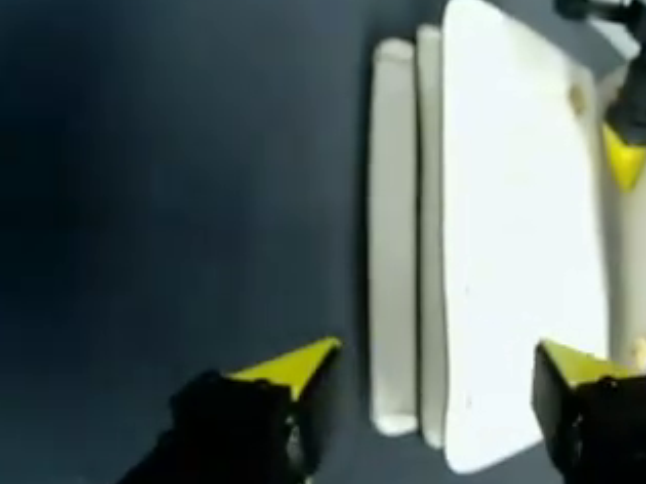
In the actual world, the spot at pixel (x=347, y=288) is how far from the spot at pixel (x=257, y=83)? Use a full sentence.

A string stretched from the spot at pixel (x=347, y=288) to the spot at pixel (x=257, y=83) would measure 0.096 meters.

What's the z-distance of the spot at pixel (x=257, y=83) from the camera? Use a full sentence.

Seen from the camera, the spot at pixel (x=257, y=83) lies at a depth of 0.171 meters.

Camera-to-spot at pixel (x=610, y=109) range? Use a full sentence.

The camera depth at the spot at pixel (x=610, y=109) is 0.182 meters.

From the viewpoint of this shot, is the spot at pixel (x=165, y=323) under 0.1 meters away?

No

Along the viewing direction, how far away is the spot at pixel (x=119, y=450)? Use a full sentence.

Looking through the camera, the spot at pixel (x=119, y=450) is about 0.135 meters away.

How far does the camera sit from the spot at pixel (x=152, y=357)? Use a full sentence.

Relative to the camera, the spot at pixel (x=152, y=357) sits at a depth of 0.146 meters.

In this picture, how far from the camera is the spot at pixel (x=376, y=130)? Use a full sentence.

The estimated depth of the spot at pixel (x=376, y=130) from the camera is 0.192 meters.

Need depth of the spot at pixel (x=347, y=288) from the camera. Answer in a sentence.

The camera's distance to the spot at pixel (x=347, y=288) comes out to 0.194 meters.

